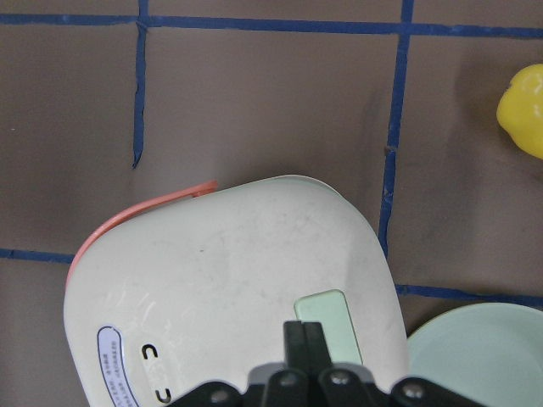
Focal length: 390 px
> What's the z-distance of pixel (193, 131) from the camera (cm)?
Roughly 37.9 centimeters.
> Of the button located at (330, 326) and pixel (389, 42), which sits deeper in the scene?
My answer is pixel (389, 42).
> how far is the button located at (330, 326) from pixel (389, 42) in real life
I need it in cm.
That's roughly 26.8 centimeters.
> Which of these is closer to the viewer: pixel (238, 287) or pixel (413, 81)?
Pixel (238, 287) is the nearer one.
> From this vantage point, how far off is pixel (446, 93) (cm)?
About 35.1 centimeters from the camera.
